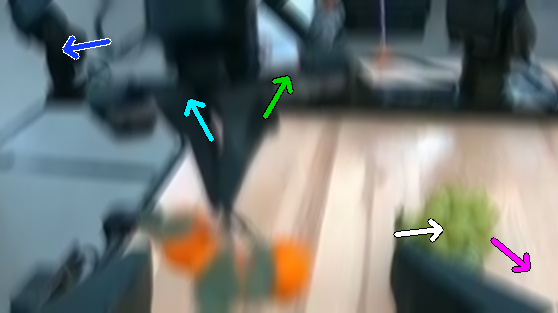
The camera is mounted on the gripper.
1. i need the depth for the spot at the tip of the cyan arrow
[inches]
13 inches
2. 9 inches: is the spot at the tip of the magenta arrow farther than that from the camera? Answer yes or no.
Yes
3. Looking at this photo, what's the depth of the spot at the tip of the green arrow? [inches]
13 inches
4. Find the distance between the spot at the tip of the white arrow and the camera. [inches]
17 inches
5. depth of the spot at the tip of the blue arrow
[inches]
30 inches
